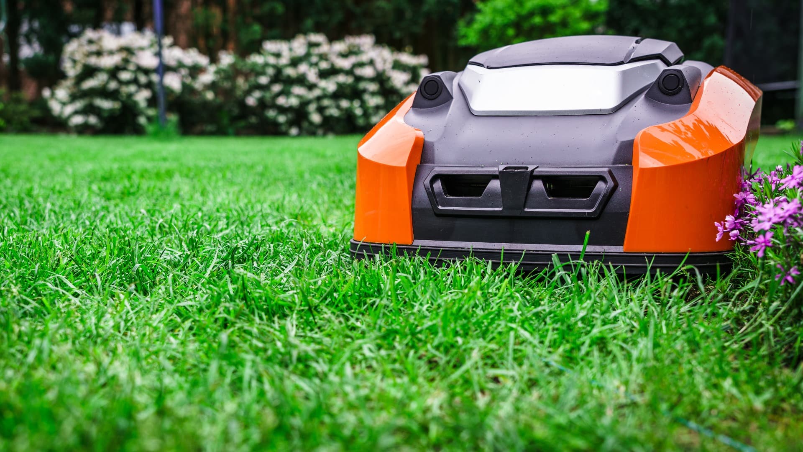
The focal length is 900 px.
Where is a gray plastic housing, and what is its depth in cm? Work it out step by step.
Location: (540, 154)
Edge pixels: (414, 207), (711, 70)
Span in pixels = √((711 − 414)² + (207 − 70)²) = 327 px
True span ≈ 34.8 cm
Depth = focal length × true span ÷ span in pixels = 900 × 34.8 ÷ 327 = 95.8 cm
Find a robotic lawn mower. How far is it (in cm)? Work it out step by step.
Location: (560, 157)
Edge pixels: (357, 180), (755, 138)
Span in pixels = √((755 − 357)² + (180 − 138)²) = 400 px
True span ≈ 42.8 cm
Depth = focal length × true span ÷ span in pixels = 900 × 42.8 ÷ 400 = 96.3 cm
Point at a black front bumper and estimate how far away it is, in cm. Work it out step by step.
Location: (545, 256)
Edge pixels: (352, 246), (728, 262)
Span in pixels = √((728 − 352)² + (262 − 246)²) = 376 px
True span ≈ 39.5 cm
Depth = focal length × true span ÷ span in pixels = 900 × 39.5 ÷ 376 = 94.5 cm
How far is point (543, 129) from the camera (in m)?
0.961
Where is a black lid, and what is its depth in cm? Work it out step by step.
Location: (581, 52)
Edge pixels: (470, 60), (678, 49)
Span in pixels = √((678 − 470)² + (60 − 49)²) = 208 px
True span ≈ 24.0 cm
Depth = focal length × true span ÷ span in pixels = 900 × 24.0 ÷ 208 = 103.8 cm
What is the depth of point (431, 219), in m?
0.971
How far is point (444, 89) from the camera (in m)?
1.022
